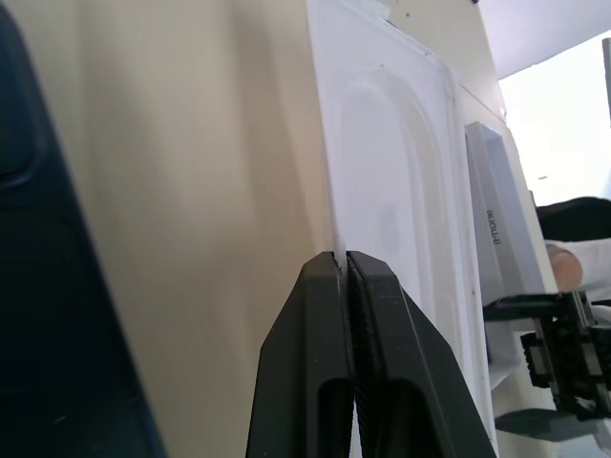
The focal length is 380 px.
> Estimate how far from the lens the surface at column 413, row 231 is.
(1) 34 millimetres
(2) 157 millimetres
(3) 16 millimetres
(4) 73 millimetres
2
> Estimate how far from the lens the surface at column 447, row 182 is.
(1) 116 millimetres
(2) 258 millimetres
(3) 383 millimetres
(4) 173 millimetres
4
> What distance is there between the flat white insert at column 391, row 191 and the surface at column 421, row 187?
20 millimetres.
